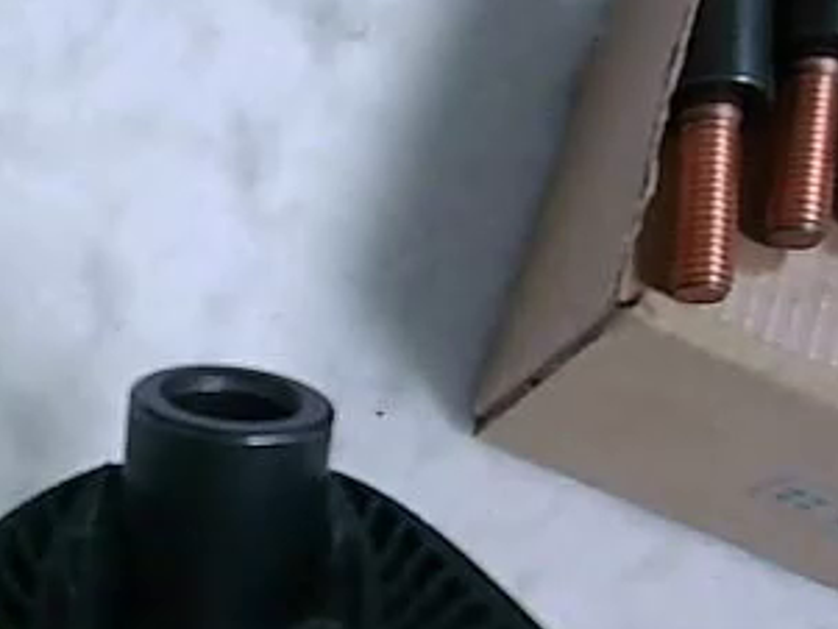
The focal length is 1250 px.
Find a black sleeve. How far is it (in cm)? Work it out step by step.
Position in the image: (218, 627)
Edges: (118, 568), (329, 584)
Size in the image = √((329 - 118)² + (584 - 568)²) = 212 px
Actual size ≈ 2.1 cm
Distance from the camera = focal length × actual size / size in the image = 1250 × 2.1 / 212 = 12.4 cm
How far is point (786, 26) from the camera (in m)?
0.21
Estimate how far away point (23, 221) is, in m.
0.19
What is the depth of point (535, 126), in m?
0.21
